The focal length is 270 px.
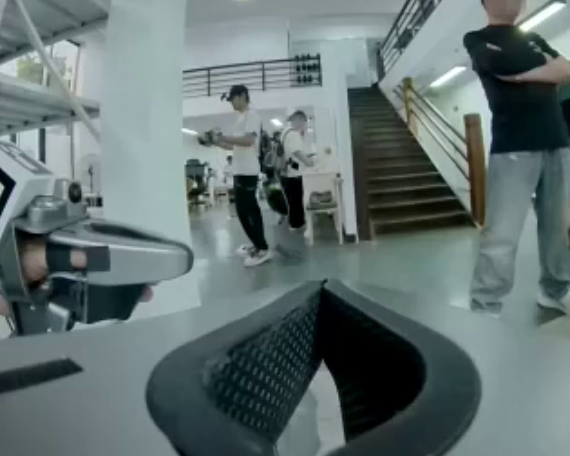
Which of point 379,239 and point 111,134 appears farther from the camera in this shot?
point 379,239

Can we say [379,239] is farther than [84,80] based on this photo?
No

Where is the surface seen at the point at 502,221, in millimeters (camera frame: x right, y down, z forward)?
(903, 27, 958)

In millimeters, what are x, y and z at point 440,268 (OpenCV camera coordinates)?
(1141, 359, 1906)

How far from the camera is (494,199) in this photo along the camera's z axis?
0.96 m

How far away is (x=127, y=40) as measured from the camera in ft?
2.62

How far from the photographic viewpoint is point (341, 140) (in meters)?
2.70

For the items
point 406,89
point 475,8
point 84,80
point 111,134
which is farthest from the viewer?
point 84,80

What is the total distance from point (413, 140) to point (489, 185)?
3.48m

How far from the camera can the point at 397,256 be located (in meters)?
2.31

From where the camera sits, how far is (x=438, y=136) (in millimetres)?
3391

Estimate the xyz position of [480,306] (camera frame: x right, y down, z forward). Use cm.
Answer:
(87.3, 41.9, 111.1)

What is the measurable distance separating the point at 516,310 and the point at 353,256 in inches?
55.94

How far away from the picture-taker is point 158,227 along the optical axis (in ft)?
3.24

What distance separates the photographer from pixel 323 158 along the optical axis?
375.1 centimetres

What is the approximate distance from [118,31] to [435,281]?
220.5cm

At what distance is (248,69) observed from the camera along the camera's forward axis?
5.89 metres

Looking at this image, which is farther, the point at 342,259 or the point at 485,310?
the point at 342,259

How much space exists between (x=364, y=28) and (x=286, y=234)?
18.799 feet

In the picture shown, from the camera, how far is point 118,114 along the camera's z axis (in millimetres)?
863

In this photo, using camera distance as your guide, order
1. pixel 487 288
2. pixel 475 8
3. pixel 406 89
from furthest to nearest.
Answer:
pixel 406 89 > pixel 475 8 > pixel 487 288

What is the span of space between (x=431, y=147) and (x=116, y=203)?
417.7 cm

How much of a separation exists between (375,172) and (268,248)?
71.59 inches
